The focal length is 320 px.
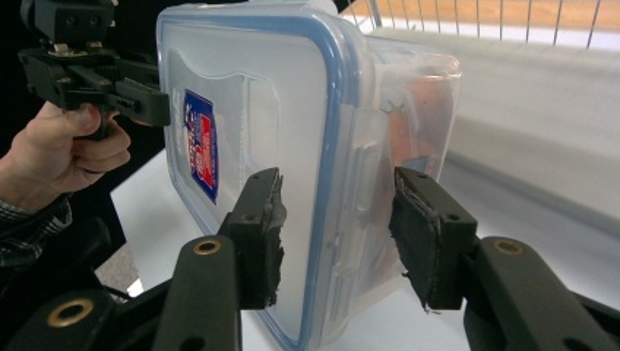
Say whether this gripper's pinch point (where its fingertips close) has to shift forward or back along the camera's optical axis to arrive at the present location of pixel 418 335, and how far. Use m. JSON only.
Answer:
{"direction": "forward", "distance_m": 0.104}

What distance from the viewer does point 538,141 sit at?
0.816ft

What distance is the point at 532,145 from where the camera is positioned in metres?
0.249

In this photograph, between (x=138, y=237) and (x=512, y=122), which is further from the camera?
(x=138, y=237)

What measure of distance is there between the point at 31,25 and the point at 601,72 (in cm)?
45.2

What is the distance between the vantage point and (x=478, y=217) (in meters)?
0.248

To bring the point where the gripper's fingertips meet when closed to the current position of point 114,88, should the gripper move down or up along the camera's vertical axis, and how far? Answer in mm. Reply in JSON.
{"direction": "up", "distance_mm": 67}

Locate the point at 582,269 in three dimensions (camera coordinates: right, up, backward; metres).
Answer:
(0.173, -0.060, -0.200)

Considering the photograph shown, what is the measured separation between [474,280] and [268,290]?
0.047 meters

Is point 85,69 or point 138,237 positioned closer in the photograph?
point 85,69

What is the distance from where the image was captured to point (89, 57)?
0.248 metres

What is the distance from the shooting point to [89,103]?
0.724 ft

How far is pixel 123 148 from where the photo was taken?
29.9 cm

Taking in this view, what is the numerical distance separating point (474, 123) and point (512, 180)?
6.6cm

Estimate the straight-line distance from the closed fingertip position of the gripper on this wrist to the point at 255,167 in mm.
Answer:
63

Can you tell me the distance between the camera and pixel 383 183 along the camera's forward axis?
105 millimetres

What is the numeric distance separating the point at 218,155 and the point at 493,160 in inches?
8.39

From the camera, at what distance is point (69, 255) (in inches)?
15.76

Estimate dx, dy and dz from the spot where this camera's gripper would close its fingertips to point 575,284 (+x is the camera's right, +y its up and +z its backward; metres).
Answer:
(0.157, -0.062, -0.085)

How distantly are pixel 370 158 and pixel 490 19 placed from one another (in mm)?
385

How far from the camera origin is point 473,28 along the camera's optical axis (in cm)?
37.5

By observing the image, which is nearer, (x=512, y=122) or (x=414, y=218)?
(x=414, y=218)

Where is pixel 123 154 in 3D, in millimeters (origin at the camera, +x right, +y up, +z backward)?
(-179, 20, -305)

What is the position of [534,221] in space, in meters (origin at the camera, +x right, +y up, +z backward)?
(0.163, -0.034, -0.229)

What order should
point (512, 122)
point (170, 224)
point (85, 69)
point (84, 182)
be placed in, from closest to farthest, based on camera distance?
point (85, 69), point (512, 122), point (84, 182), point (170, 224)

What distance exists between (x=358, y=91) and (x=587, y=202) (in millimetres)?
216

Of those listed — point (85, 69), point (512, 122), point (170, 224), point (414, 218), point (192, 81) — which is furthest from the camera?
point (170, 224)
